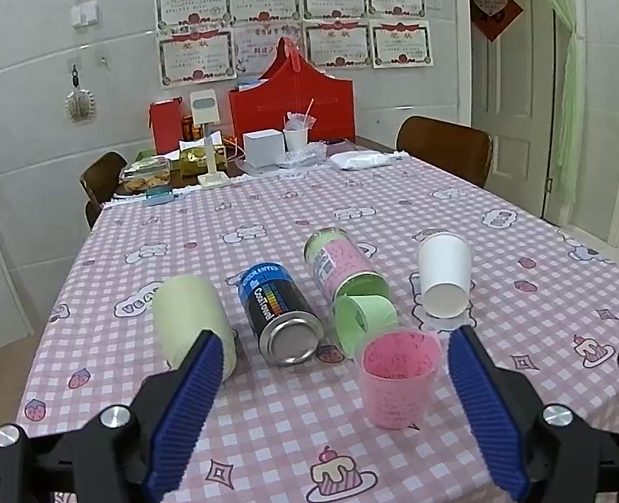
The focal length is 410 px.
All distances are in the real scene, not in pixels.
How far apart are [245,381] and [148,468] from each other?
32.1 cm

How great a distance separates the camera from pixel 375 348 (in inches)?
12.75

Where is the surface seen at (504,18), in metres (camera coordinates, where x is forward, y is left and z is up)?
(1.980, -1.184, 1.427)

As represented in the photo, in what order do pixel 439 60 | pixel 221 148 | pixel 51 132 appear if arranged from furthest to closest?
pixel 439 60 > pixel 51 132 > pixel 221 148

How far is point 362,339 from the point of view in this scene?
1.244 ft

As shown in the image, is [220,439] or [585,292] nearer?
[220,439]

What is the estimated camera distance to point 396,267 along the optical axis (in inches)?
21.77

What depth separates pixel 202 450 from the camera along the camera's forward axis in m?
0.303

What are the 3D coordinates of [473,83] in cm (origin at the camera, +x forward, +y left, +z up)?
(233.4, -106.5, 109.4)

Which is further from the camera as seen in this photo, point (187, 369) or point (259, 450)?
point (259, 450)

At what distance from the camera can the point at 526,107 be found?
2.127m

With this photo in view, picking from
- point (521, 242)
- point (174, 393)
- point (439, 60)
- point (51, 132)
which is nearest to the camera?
point (174, 393)

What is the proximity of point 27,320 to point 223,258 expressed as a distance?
1.435m

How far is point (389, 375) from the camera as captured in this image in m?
0.330

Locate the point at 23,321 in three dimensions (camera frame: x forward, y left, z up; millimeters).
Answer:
(1425, 1250, -320)

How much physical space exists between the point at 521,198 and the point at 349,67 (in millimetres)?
1593

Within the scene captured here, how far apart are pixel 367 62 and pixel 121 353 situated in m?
1.430

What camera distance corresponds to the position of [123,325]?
0.467 meters

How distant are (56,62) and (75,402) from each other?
1.315 meters

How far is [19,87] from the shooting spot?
3.642 feet

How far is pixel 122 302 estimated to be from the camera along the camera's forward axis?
0.517m

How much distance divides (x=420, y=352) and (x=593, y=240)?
2.342 metres
